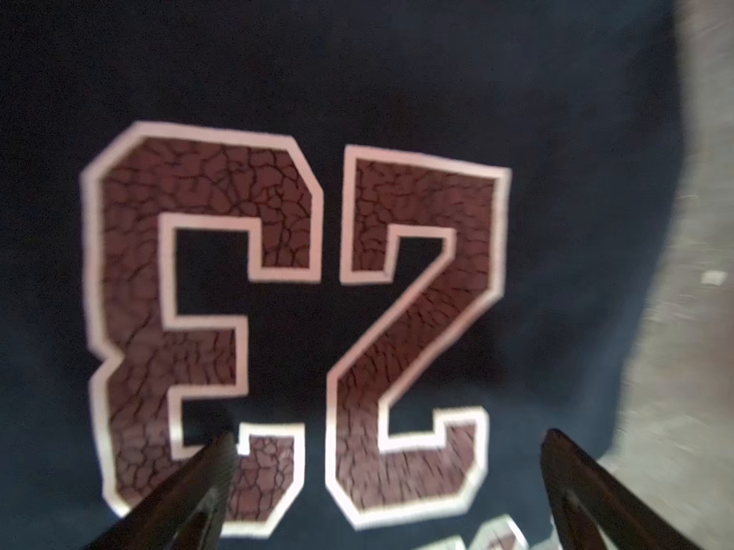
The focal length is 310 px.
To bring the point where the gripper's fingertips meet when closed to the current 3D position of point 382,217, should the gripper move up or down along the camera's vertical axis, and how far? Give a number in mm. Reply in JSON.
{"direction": "up", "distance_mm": 70}

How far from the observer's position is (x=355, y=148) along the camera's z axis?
11.0 centimetres

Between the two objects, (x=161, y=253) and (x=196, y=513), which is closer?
(x=196, y=513)

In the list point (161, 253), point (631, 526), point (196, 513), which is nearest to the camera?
point (631, 526)

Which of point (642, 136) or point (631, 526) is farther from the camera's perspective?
point (642, 136)

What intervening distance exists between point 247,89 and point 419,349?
104 mm

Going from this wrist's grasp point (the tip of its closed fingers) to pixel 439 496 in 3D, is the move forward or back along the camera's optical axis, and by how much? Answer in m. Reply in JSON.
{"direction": "forward", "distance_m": 0.032}

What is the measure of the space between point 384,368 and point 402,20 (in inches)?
4.61

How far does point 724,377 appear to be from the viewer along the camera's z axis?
15.5 cm

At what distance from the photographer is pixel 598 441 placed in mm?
148

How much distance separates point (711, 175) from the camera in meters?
0.137

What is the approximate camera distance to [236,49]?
0.101 metres

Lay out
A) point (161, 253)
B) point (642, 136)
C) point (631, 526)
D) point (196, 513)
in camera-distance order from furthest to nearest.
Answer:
point (642, 136)
point (161, 253)
point (196, 513)
point (631, 526)

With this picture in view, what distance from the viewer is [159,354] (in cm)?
10.6

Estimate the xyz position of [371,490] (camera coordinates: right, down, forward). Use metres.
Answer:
(0.002, 0.079, 0.121)

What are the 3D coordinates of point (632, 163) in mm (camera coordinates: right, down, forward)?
(121, -47, 131)

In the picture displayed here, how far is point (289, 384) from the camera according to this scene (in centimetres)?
11.3

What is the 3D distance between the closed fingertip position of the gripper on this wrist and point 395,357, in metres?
0.033

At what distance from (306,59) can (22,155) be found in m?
0.086

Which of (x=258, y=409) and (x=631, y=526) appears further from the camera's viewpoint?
(x=258, y=409)

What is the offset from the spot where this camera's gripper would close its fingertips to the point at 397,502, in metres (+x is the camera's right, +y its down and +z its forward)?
(0.007, 0.035, 0.029)

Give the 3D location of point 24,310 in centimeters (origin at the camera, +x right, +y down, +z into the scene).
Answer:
(-10.0, 1.0, 9.8)

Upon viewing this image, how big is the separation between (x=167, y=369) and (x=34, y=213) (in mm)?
56

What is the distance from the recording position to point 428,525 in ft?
0.416

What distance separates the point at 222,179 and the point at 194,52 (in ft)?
0.120

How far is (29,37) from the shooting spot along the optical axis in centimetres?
9.2

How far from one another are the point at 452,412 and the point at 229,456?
8.2cm
